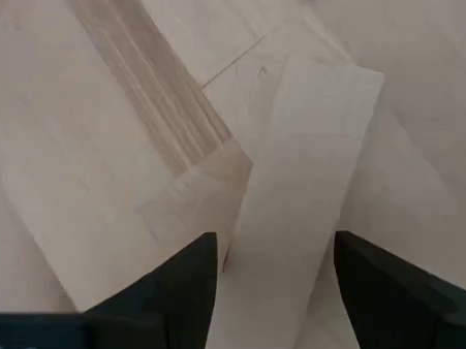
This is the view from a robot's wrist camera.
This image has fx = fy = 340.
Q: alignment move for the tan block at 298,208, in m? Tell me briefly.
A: Just 0.009 m to the right and 0.010 m up.
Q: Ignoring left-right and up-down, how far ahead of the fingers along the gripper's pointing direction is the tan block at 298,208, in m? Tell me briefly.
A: Still 0.008 m.
